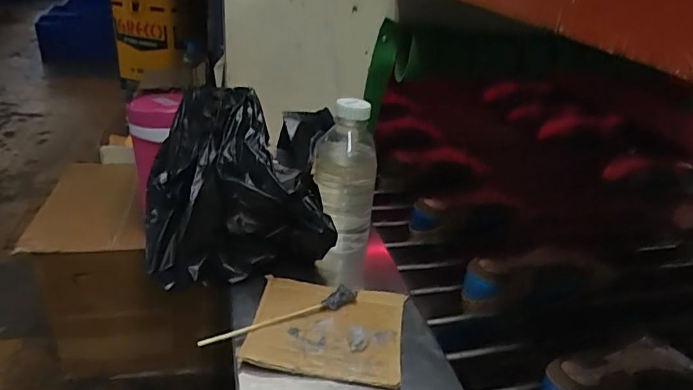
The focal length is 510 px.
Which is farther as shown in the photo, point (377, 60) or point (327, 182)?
point (377, 60)

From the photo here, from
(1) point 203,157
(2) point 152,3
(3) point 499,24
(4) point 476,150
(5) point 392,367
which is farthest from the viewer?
(2) point 152,3

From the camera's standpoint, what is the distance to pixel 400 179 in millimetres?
1053

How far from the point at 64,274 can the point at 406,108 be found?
86.2 centimetres

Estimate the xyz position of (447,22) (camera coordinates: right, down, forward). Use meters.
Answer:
(0.161, -0.275, 0.811)

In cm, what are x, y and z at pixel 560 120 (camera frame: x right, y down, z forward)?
(62.4, -21.9, 148.2)

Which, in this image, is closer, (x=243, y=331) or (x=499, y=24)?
(x=243, y=331)

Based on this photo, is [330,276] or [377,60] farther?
[377,60]

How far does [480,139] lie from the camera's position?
4.806ft

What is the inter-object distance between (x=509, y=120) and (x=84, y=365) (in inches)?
48.89

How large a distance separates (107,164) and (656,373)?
3.478 feet

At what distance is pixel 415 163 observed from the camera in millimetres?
1043

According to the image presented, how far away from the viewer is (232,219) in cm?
62.0

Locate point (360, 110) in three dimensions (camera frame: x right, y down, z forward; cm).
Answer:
(1.8, -11.2, 67.3)

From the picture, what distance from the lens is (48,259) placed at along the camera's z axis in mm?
859

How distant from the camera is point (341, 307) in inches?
24.86

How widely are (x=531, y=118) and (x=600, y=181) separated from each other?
1.223ft

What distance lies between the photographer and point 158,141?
77.5cm

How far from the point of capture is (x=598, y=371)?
580 mm

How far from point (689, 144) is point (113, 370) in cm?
136.9

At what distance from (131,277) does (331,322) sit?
44.0 centimetres

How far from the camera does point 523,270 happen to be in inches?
29.84

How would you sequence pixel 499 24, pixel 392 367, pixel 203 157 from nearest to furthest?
1. pixel 392 367
2. pixel 203 157
3. pixel 499 24
